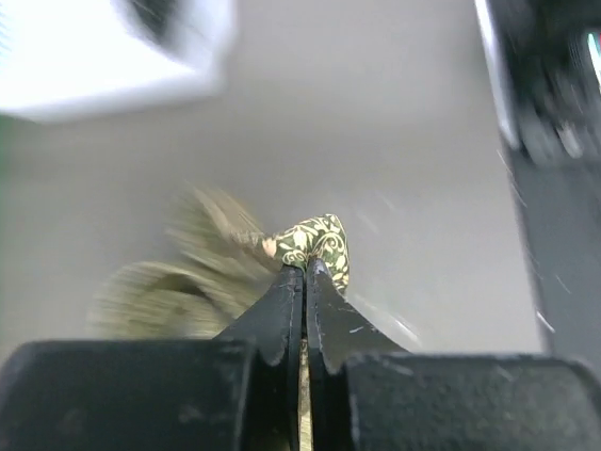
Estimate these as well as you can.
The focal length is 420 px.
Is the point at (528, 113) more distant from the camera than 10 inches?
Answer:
yes
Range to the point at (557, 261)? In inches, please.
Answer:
I'd say 13.1 inches.
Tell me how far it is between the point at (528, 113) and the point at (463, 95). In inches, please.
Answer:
It comes to 2.2 inches.
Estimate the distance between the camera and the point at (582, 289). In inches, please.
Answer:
Maybe 12.8 inches.
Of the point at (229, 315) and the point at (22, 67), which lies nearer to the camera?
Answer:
The nearer one is the point at (229, 315).
